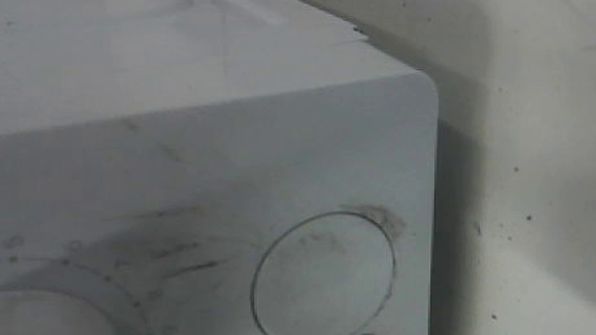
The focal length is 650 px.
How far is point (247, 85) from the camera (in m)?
0.130
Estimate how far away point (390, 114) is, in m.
0.139
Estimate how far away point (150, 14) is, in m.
0.192
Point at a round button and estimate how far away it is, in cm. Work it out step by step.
Pixel: (325, 274)
Opposite edges: (251, 303), (395, 255)
Apparent size = √((395 − 251)² + (303 − 255)²) = 152 px
Real size ≈ 3.6 cm
Depth = focal length × real size ÷ apparent size = 650 × 3.6 ÷ 152 = 15.4 cm
